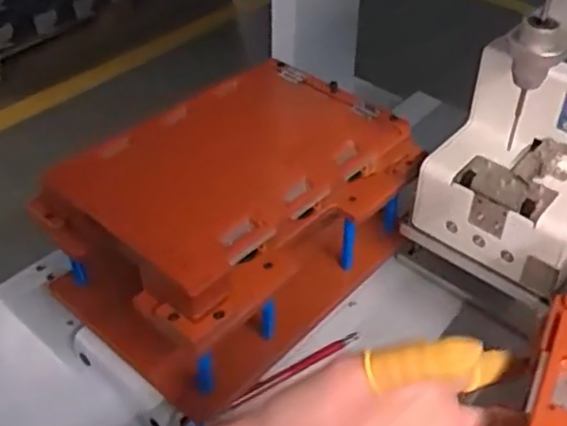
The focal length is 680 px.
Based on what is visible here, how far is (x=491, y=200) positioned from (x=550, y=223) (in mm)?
46

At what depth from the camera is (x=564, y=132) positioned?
1.690ft

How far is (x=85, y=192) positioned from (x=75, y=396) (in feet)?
0.668

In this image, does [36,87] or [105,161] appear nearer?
[105,161]

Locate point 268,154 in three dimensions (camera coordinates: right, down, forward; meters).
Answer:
(-0.011, -0.047, 0.539)

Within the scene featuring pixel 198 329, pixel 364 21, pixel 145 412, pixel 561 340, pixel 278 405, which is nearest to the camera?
pixel 278 405

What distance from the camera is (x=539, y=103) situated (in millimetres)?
519

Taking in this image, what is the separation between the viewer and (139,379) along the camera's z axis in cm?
56.0

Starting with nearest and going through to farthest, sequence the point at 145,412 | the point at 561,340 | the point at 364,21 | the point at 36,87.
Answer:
1. the point at 561,340
2. the point at 145,412
3. the point at 364,21
4. the point at 36,87

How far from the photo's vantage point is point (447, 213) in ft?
1.781

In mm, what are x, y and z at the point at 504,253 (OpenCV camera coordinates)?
(172, 31, 525)

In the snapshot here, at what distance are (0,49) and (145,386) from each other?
174.0 cm

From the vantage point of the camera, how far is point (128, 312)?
55.7cm

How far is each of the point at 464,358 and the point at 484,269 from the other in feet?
0.905

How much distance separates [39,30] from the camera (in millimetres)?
2130

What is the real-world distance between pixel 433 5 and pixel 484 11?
0.211 ft

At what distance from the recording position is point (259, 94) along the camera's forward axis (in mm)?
586

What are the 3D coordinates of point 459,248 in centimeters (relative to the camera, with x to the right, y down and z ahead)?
(14.5, 2.8, 55.4)

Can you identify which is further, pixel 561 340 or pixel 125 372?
pixel 125 372

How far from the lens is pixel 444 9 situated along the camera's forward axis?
2.653 feet

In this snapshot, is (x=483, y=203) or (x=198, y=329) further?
(x=483, y=203)

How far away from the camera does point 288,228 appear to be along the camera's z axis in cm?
50.0

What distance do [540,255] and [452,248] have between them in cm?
7.9
